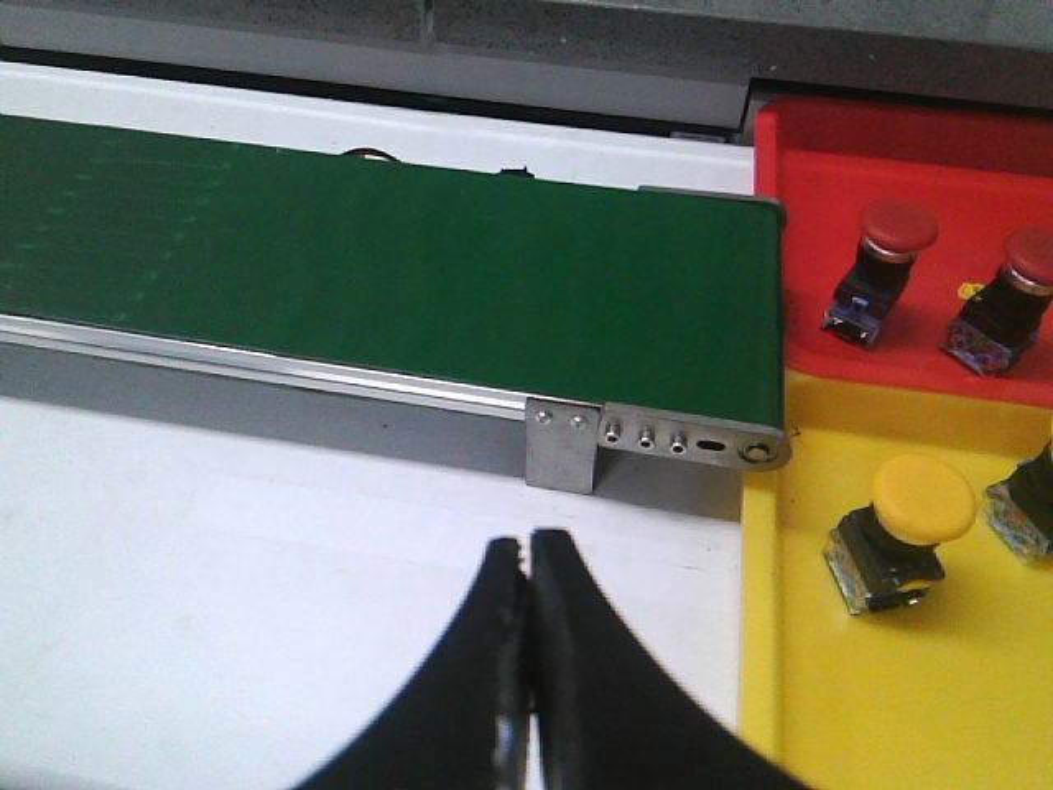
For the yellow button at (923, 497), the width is 3.7 centimetres.
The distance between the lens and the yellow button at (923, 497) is 31.0 centimetres.
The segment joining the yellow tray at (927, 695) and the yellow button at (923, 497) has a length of 9.1 centimetres.
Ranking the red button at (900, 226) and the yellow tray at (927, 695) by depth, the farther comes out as the red button.
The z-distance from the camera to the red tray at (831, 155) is 57.2 centimetres.
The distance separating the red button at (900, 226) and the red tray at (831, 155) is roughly 18.4 centimetres.
